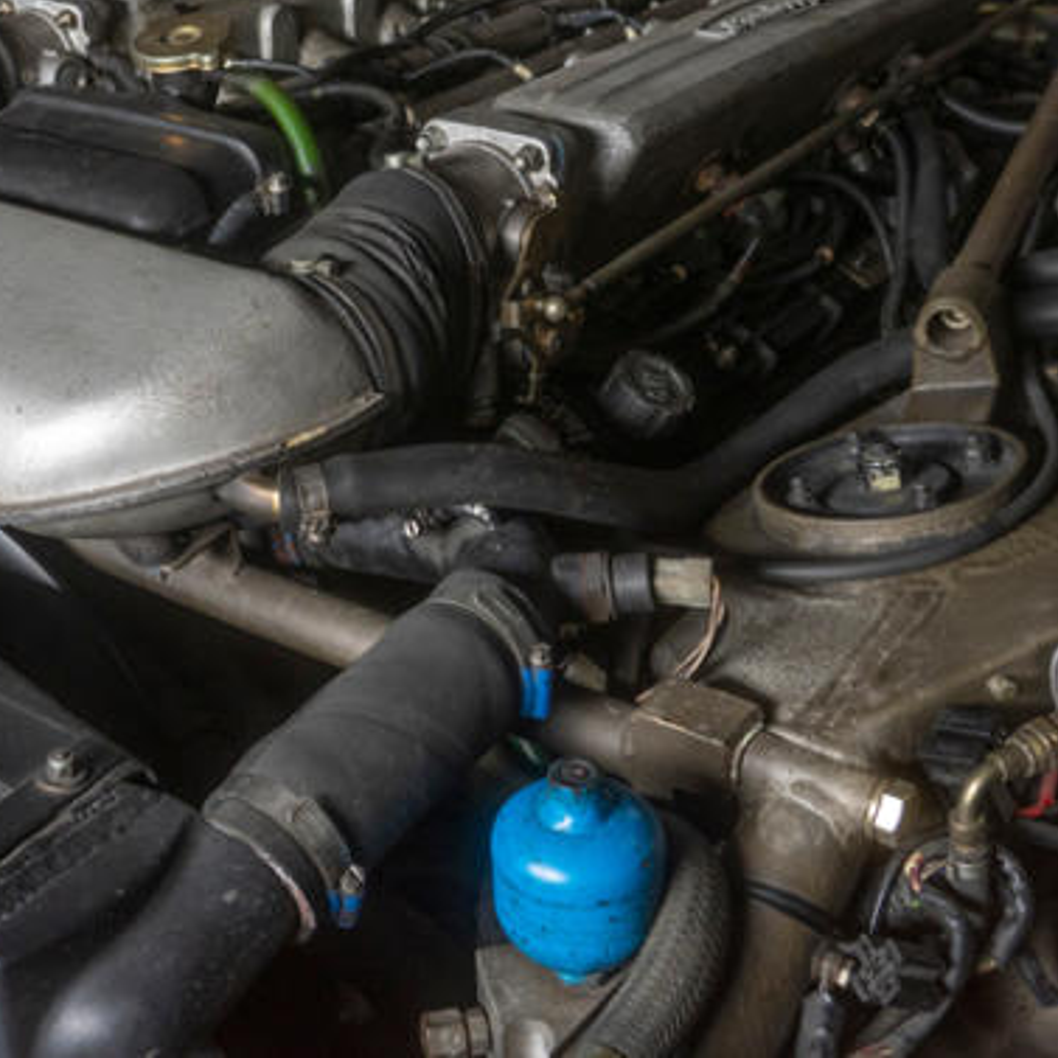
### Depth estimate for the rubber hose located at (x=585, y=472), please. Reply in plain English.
It's 118.8 cm away.

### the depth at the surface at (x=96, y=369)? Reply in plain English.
113.4 cm from the camera.

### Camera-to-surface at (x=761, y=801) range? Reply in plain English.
About 107.8 cm.

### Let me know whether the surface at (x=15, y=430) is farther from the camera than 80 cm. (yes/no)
Yes

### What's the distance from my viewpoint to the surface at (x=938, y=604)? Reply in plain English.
It's about 118.0 cm away.

